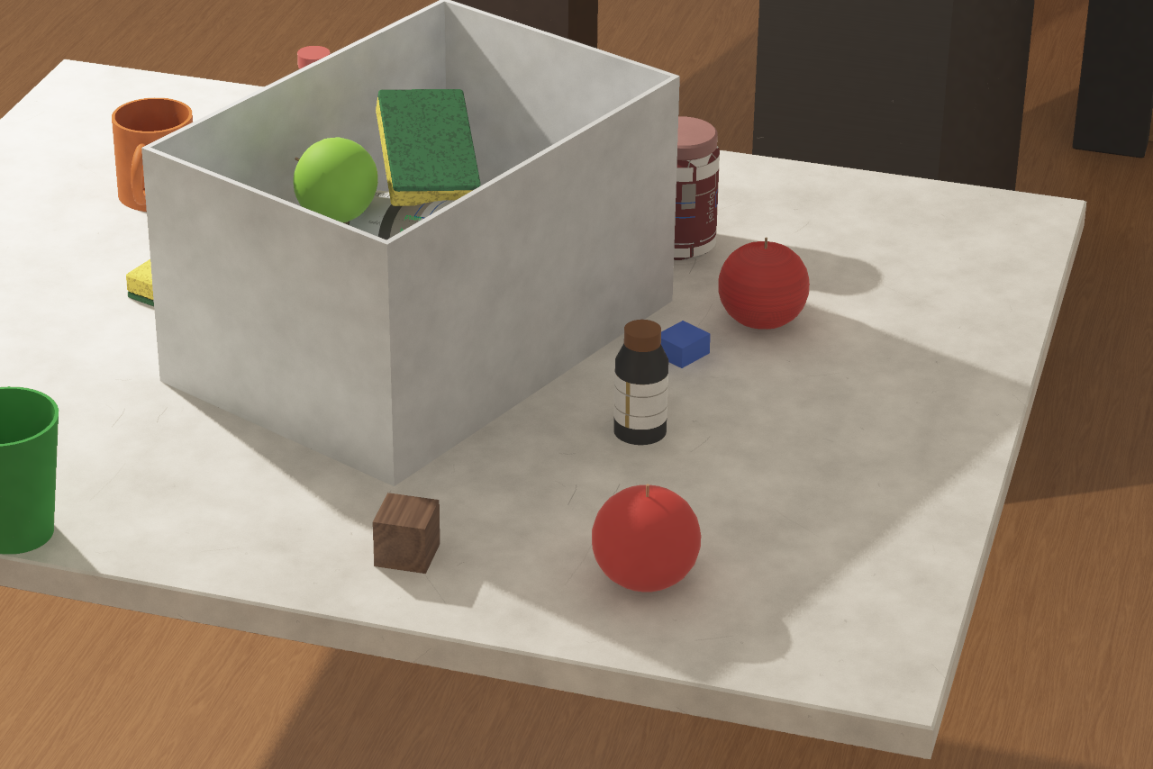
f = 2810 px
The actual distance between the sponge at (x=426, y=145) and the block at (x=685, y=343) is close to 28 cm.
Looking through the camera, the bottle at (x=640, y=384) is about 227 cm away.
Measured from the camera, point (x=957, y=609) is 211 cm away.
The camera is separated from point (x=439, y=312) by 221 cm.
Between point (x=660, y=549) and the block at (x=685, y=343), the one that comes first in depth is point (x=660, y=549).
In terms of distance to the camera, between point (x=933, y=301) and point (x=54, y=408) the larger belongs to point (x=933, y=301).
